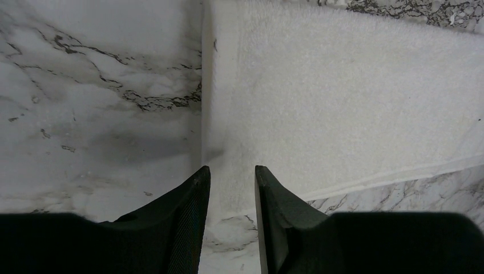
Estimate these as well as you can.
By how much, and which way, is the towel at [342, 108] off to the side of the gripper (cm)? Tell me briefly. Estimate: 8.6 centimeters to the right.
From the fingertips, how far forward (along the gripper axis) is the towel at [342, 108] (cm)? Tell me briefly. Close to 6.3 centimeters.
